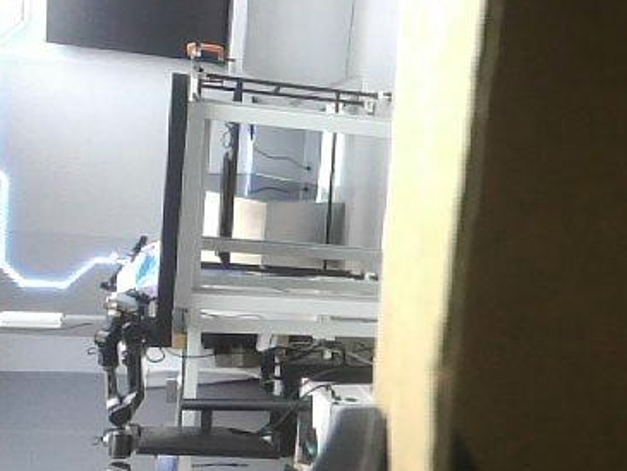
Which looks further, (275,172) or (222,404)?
(275,172)

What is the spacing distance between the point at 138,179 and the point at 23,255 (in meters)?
0.760

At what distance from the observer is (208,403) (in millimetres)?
2607

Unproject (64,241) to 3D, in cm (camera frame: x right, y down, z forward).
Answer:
(-138.8, 3.5, 493.7)

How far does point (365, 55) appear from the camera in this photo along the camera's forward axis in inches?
180.95

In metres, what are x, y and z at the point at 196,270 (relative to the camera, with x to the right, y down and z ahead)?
(-0.346, 0.105, 2.575)

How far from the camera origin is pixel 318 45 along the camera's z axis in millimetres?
4850

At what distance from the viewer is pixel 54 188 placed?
4881mm

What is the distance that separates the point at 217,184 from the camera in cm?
474.2

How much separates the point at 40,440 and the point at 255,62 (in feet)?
7.466

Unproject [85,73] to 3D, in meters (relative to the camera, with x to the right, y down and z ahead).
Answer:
(-1.233, -0.885, 4.790)

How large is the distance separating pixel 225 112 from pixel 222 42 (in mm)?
2371

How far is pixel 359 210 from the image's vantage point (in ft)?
14.834

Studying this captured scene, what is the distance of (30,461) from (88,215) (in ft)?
4.699

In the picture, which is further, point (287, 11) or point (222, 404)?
point (287, 11)

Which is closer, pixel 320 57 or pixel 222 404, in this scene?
pixel 222 404

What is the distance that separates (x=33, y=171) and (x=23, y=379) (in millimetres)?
1155

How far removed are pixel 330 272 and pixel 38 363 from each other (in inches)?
86.79

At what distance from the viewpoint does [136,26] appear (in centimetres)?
472.5

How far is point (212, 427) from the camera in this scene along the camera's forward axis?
2.592 metres

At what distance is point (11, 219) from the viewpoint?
489.3cm
